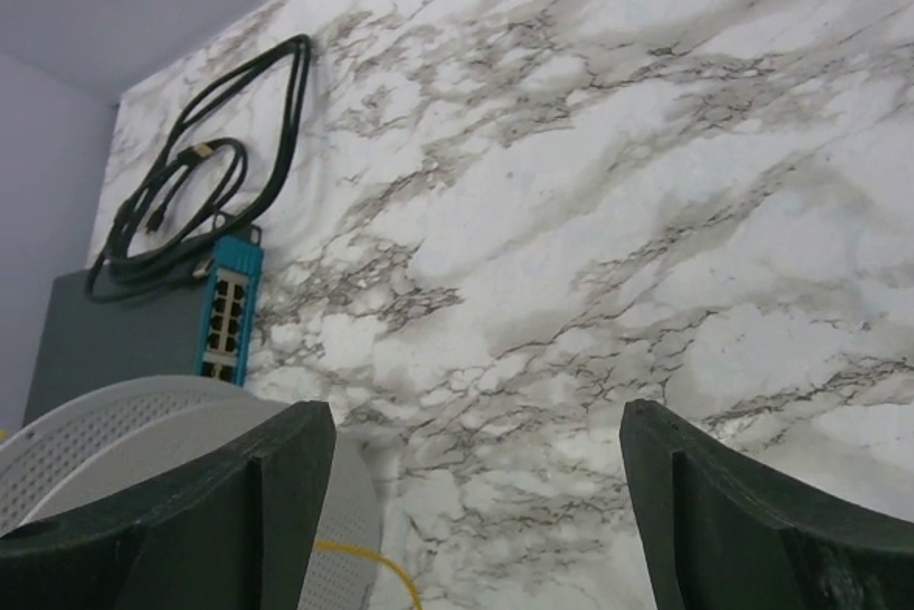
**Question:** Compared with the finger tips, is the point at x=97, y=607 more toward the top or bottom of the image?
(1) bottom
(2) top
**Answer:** 1

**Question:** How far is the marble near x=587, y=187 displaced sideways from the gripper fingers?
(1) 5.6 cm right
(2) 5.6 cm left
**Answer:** 1

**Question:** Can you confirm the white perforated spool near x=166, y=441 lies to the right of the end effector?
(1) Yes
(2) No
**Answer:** 2

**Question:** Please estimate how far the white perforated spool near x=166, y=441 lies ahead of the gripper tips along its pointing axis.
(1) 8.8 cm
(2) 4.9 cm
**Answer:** 2

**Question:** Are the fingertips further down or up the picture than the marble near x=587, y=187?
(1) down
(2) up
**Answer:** 1

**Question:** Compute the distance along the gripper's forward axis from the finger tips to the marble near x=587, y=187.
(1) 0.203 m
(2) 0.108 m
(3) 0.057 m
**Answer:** 1

